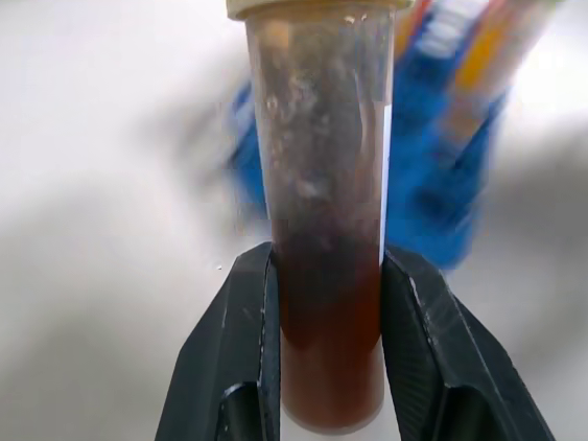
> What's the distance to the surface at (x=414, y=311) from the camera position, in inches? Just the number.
2.7
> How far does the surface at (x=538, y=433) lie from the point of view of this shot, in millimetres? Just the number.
55
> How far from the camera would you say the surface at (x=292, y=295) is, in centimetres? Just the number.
8.4
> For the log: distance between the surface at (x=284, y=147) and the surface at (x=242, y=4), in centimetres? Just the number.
2.4
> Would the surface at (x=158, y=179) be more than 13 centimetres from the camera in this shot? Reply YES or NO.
YES
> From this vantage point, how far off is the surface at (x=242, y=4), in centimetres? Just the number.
6.7
